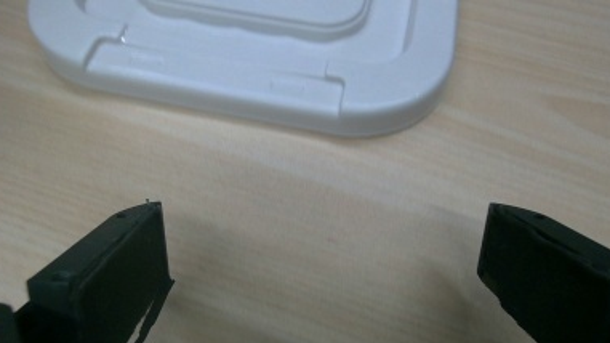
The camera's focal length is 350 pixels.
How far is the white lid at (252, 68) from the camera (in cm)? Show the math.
Actual size ≈ 14.7 cm
Opposite edges: (55, 68), (449, 68)
Apparent size = 449 − 55 = 394 px
Distance from the camera = focal length × actual size ÷ apparent size = 350 × 14.7 ÷ 394 = 13.1 cm
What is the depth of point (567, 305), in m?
0.063
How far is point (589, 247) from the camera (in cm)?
6.4
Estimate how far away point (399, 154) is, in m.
0.124
